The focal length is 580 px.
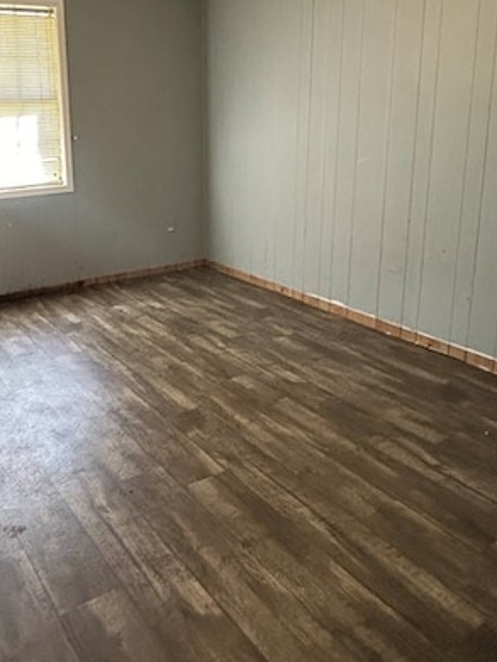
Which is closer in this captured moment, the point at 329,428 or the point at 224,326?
the point at 329,428

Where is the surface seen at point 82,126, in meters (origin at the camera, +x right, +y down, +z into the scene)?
(-1.27, -1.57, 4.09)

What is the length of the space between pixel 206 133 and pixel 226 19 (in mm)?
929

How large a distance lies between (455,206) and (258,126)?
1641mm

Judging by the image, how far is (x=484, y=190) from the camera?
320 cm

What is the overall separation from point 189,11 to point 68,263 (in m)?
2.28

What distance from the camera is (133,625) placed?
1718 mm

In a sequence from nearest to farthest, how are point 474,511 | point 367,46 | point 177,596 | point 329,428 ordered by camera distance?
1. point 177,596
2. point 474,511
3. point 329,428
4. point 367,46

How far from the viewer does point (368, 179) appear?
3.71 meters

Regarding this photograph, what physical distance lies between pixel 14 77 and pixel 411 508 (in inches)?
139

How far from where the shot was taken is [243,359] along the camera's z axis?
11.1ft

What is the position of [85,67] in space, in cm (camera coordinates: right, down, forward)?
(-122, -199, 397)

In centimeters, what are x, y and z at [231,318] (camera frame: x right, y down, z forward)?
(-14, -12, 400)

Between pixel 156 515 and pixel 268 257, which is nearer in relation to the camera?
pixel 156 515

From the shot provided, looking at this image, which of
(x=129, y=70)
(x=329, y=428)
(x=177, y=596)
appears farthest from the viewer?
(x=129, y=70)

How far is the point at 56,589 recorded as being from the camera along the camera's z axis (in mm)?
1797

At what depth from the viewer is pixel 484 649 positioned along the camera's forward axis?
1799 mm

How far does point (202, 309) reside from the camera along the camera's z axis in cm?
414

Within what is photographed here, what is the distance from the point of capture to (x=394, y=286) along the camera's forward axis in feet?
12.4

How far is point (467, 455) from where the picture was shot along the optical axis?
264 cm

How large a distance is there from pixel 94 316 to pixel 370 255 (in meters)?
1.86

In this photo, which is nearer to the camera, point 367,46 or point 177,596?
point 177,596

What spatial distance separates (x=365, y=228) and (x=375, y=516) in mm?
2065
